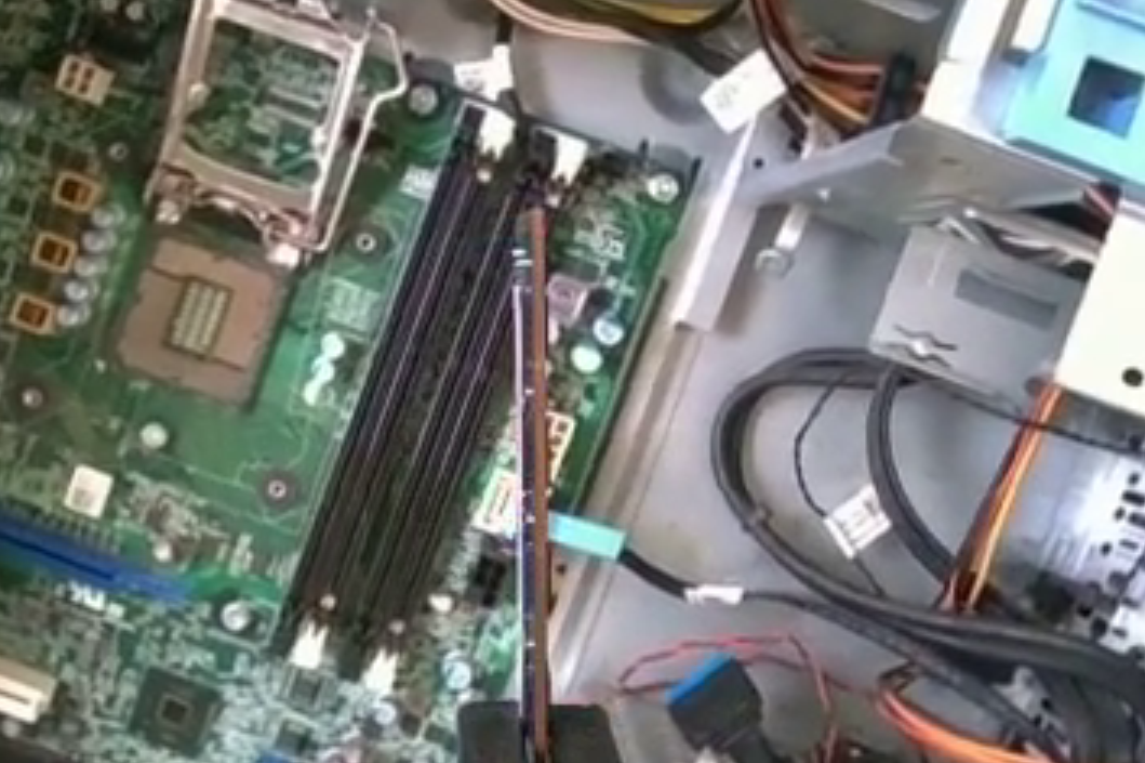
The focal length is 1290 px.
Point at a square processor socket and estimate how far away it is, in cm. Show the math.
Pixel: (202, 316)
Edge pixels: (135, 296), (270, 341)
Apparent size = sqrt((270 - 135)^2 + (341 - 296)^2) = 142 px
True size ≈ 4.1 cm
Distance from the camera = focal length * true size / apparent size = 1290 * 4.1 / 142 = 37.2 cm
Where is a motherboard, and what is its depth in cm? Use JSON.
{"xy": [108, 527], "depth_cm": 37.2}
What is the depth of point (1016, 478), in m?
0.314
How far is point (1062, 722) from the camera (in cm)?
34.7
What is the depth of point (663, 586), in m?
0.370
